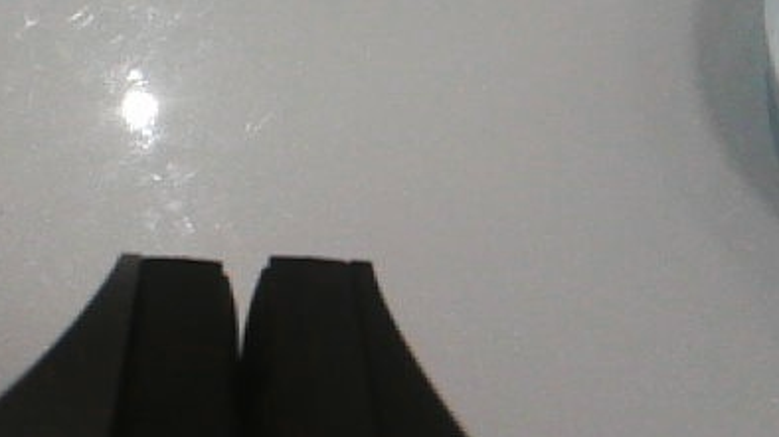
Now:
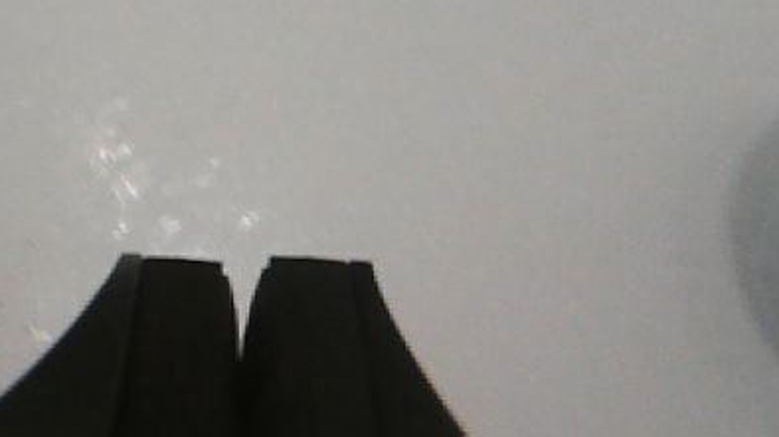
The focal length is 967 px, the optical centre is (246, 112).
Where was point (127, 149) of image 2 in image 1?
out of view
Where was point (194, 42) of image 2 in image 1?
out of view
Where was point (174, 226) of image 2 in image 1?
[86, 28]
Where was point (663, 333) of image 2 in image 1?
[618, 146]
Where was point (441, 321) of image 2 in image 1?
[381, 134]
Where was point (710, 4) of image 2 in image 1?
out of view
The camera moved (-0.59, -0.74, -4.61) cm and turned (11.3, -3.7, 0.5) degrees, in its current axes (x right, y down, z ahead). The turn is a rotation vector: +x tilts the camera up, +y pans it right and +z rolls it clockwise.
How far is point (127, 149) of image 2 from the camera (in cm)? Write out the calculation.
Same point in image 1: out of view, so can't triangulate
Depth by eye ≈ 44.8 cm
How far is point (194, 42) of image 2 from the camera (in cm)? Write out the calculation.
Same point in image 1: out of view, so can't triangulate
Depth by eye ≈ 48.7 cm
